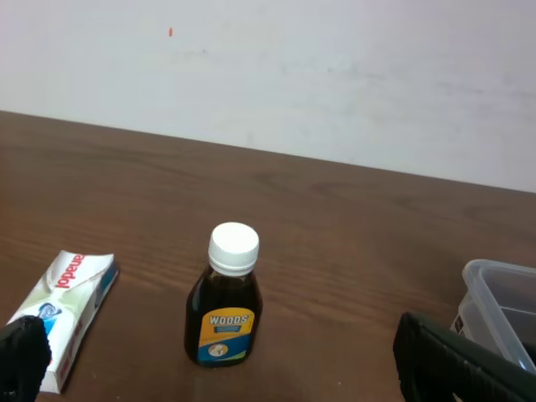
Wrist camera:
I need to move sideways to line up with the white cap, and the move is 13 mm to the right.
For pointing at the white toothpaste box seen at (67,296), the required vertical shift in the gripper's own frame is down.
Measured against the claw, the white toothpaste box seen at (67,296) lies left.
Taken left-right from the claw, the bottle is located 7 mm to the right.
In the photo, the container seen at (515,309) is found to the right of the gripper.
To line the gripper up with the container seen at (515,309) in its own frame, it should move 209 mm to the right and 104 mm down.
